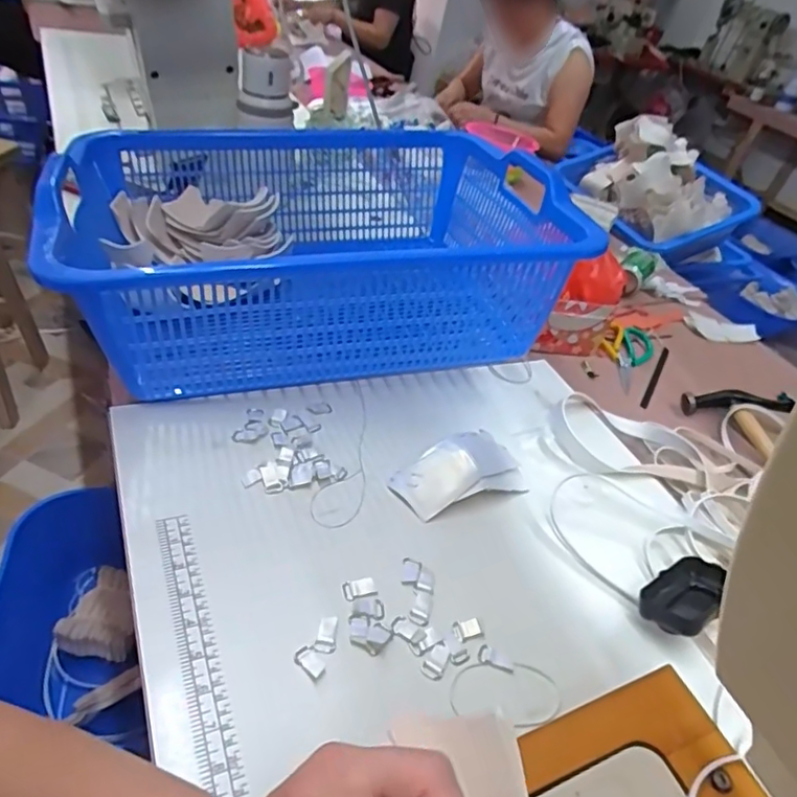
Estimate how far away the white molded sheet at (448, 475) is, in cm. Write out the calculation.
Opposite edges: (393, 492), (511, 456)
True size ≈ 12.0 cm
Apparent size = √((511 − 393)² + (492 − 456)²) = 123 px
Focal length ≈ 610 px
Distance from the camera = focal length × true size ÷ apparent size = 610 × 12.0 ÷ 123 = 59.5 cm
